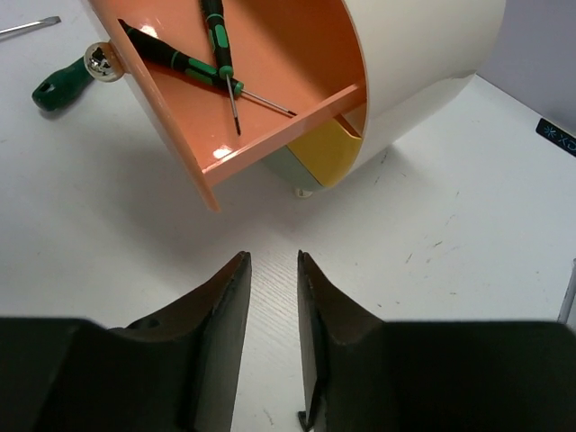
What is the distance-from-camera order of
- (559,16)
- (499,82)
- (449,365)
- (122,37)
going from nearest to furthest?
(449,365) → (122,37) → (559,16) → (499,82)

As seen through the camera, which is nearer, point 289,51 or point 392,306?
point 289,51

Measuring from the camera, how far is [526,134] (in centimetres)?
51.0

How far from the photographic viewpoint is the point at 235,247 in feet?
1.274

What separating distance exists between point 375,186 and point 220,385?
38.4cm

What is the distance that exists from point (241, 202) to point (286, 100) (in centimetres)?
17.7

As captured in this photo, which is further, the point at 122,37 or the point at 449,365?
the point at 122,37

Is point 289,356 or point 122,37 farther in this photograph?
point 289,356

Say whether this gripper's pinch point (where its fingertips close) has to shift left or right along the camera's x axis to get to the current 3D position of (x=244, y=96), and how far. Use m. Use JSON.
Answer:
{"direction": "left", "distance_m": 0.024}

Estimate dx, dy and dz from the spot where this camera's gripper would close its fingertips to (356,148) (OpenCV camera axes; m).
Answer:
(0.058, -0.071, 0.115)

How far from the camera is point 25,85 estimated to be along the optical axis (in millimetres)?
423

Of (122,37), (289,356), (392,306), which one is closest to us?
(122,37)

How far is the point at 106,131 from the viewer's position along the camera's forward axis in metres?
0.416

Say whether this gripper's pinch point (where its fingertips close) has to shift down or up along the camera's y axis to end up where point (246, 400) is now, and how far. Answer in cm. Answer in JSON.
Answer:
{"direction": "down", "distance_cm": 15.5}

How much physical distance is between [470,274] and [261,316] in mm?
252

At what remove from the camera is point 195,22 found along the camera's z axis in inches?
10.25

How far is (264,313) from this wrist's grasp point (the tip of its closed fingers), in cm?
23.3

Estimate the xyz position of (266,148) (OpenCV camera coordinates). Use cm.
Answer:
(-1.4, -4.6, 22.3)

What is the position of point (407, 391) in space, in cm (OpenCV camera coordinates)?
(1.0, 1.5, 3.0)

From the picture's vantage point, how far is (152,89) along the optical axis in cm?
17.8

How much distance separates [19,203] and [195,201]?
0.185 metres

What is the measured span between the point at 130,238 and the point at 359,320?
13.78 inches

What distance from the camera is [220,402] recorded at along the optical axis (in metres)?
0.089

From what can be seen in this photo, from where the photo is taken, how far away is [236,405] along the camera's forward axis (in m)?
0.333

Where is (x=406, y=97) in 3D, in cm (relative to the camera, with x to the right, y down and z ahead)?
(8.9, -9.4, 26.5)

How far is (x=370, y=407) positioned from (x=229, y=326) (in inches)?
2.65

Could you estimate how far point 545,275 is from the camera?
431mm
